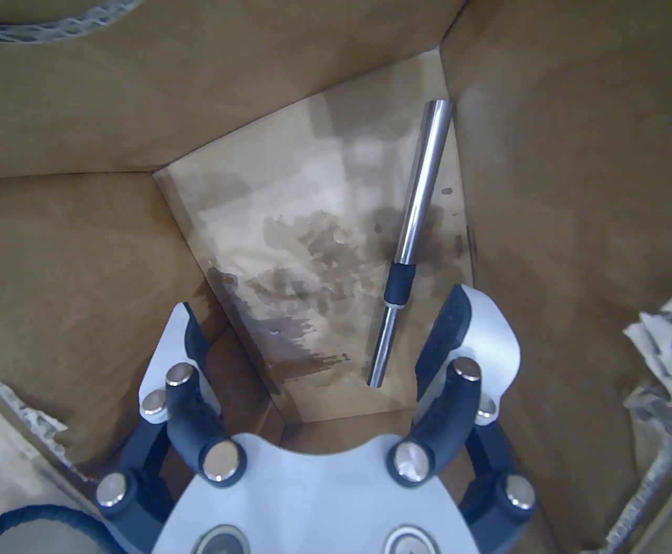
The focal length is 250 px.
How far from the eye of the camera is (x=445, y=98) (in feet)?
0.508

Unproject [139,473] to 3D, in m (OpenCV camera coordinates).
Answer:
(-0.055, 0.056, 0.071)

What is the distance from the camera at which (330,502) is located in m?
0.052

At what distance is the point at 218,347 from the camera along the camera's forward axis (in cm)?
22.3

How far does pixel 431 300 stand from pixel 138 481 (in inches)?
8.18

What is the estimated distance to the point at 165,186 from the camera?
0.640ft

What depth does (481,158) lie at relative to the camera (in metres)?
0.142

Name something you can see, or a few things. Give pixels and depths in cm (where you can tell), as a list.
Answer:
- shiny metal rod (420, 200): 16.5 cm
- brown cardboard box (79, 236)

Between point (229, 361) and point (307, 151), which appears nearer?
point (307, 151)

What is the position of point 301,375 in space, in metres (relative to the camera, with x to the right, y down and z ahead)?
(-0.028, 0.097, 0.261)

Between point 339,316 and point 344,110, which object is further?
point 339,316

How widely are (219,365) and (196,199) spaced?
0.455ft

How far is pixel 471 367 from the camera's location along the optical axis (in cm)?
7.4

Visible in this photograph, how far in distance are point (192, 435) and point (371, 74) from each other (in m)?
0.203

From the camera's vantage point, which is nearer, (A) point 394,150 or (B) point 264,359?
(A) point 394,150

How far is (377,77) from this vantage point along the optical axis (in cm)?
15.4

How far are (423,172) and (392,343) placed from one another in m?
0.138

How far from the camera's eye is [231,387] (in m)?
0.227
